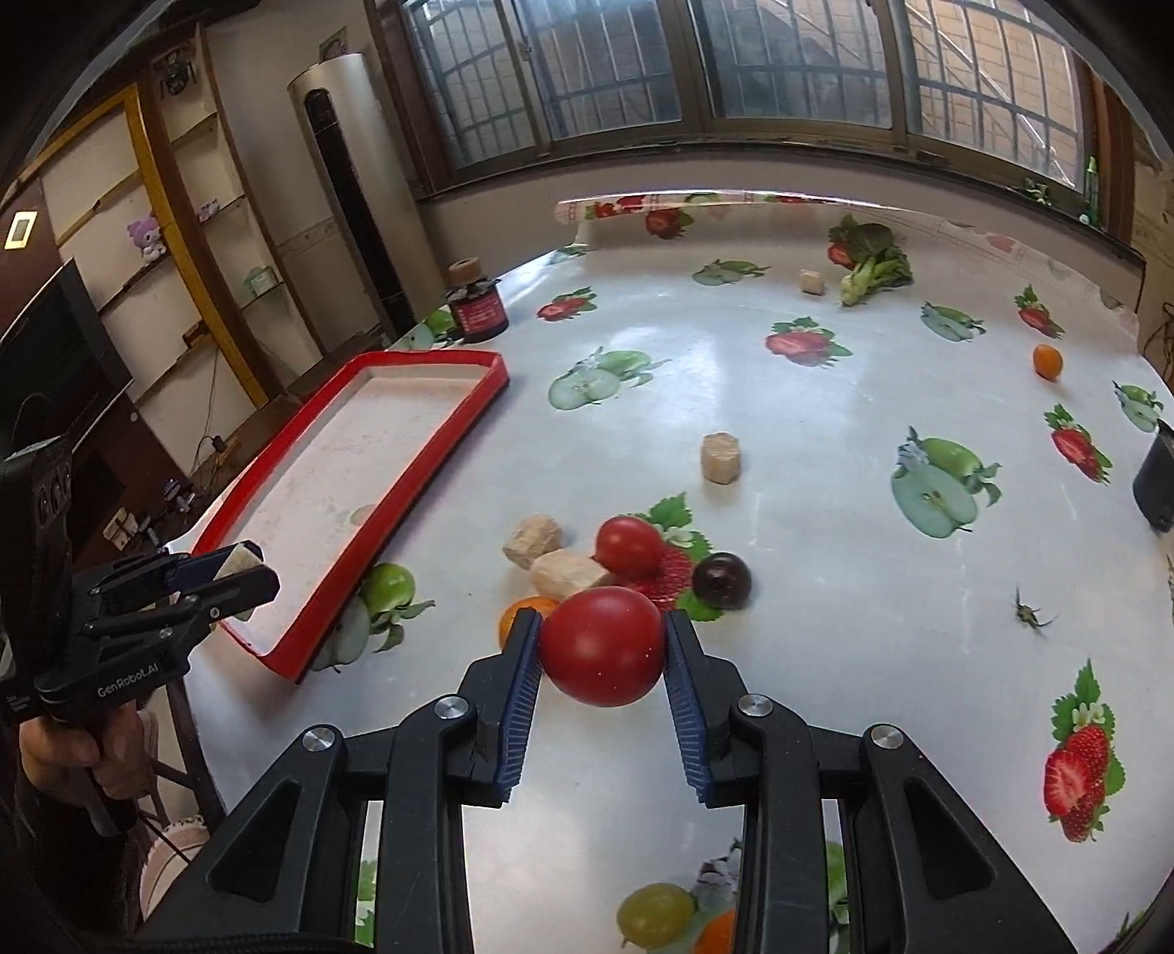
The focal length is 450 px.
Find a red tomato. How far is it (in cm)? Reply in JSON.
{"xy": [601, 647], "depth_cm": 10.3}
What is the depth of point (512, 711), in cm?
7.8
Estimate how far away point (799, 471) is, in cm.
25.1
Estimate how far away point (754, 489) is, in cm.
24.9
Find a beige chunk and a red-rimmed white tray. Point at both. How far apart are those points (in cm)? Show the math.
Beige chunk: at (560, 574), depth ≈ 20.4 cm
Red-rimmed white tray: at (344, 472), depth ≈ 34.3 cm
Gap in the image plane ≈ 20.9 cm
Depth gap = 34.3 - 20.4 = 13.9 cm
Total distance = √(gap in the image plane² + depth gap²) = √(20.9² + 13.9²) = 25.1 cm
